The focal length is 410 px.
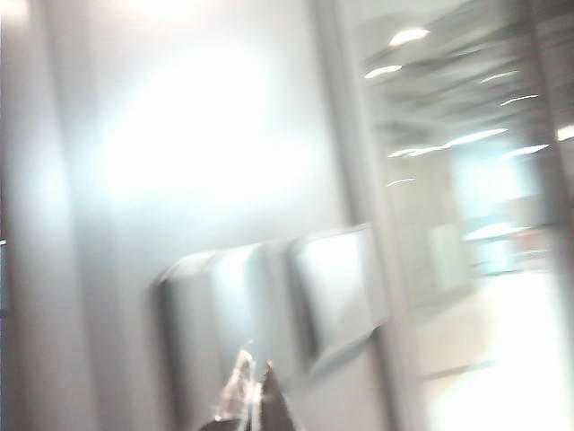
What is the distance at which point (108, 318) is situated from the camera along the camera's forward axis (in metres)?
0.191

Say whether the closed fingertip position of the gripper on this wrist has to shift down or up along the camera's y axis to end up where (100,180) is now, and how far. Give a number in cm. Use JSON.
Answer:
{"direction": "up", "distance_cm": 5.5}

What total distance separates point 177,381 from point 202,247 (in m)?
0.072

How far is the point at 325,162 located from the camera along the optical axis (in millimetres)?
341

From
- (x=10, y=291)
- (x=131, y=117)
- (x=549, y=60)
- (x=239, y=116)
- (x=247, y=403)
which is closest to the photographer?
(x=247, y=403)

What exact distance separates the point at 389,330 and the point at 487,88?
1.169 m

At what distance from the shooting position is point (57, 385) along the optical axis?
17.5cm

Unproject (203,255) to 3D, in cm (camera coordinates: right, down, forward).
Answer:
(-5.3, 2.2, 23.4)

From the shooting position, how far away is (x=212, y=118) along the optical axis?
0.854 ft

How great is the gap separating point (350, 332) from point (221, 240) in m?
0.138

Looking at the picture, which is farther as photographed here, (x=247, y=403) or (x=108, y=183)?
(x=108, y=183)

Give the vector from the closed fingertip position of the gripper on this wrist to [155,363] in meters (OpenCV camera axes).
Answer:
(-0.059, 0.035, 0.107)

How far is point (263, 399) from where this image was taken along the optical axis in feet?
0.270

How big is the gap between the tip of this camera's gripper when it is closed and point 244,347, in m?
0.148

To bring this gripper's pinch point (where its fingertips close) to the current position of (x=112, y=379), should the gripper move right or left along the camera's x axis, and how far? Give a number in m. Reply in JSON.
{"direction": "left", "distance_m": 0.074}

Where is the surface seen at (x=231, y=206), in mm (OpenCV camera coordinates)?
(-40, -7, 258)

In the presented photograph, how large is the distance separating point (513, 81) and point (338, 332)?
4.174 feet

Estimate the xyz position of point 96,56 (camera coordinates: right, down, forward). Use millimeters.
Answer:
(-101, -82, 209)

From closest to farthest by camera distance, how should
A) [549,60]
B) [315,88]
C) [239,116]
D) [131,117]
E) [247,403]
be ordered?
[247,403] < [131,117] < [239,116] < [315,88] < [549,60]

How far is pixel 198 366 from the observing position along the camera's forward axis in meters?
0.213

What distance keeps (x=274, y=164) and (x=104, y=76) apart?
0.125 m

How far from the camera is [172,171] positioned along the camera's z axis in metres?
0.231

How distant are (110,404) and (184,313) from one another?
0.052m

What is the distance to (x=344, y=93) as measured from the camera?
38.4 cm

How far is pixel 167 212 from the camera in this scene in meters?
0.223

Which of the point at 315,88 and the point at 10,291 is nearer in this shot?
the point at 10,291

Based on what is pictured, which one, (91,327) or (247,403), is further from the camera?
(91,327)
